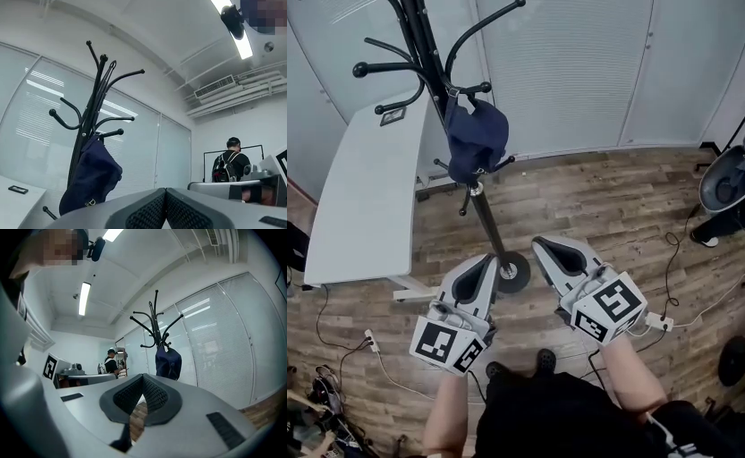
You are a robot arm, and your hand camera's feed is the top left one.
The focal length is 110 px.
Q1. Which is closer: the spot at (83, 80), the cap seen at (91, 177)?
A1. the cap seen at (91, 177)

Q2. Let me know the depth of the spot at (205, 102). Use metres.
A2. 2.25 m

Q3. Range to the spot at (91, 67), in metres?
A3. 1.65 m

Q4. Tell me which of the spot at (98, 193) and the spot at (244, 76) is more distant from the lens.
A4. the spot at (244, 76)

Q5. Guess how far the spot at (187, 82) is from the lens. Use metres.
A5. 2.37 m

Q6. Estimate the camera's range to the spot at (140, 58). Use metres.
A6. 2.31 m

